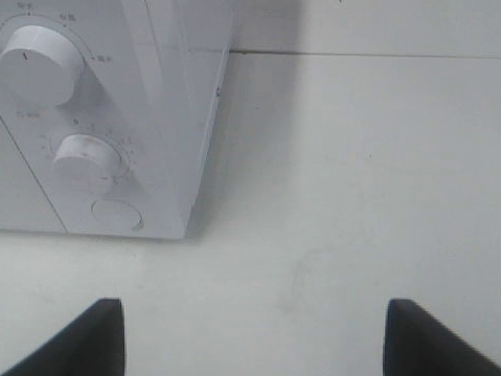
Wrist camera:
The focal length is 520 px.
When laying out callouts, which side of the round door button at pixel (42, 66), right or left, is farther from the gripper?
left

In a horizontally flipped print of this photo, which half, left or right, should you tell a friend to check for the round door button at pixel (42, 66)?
right

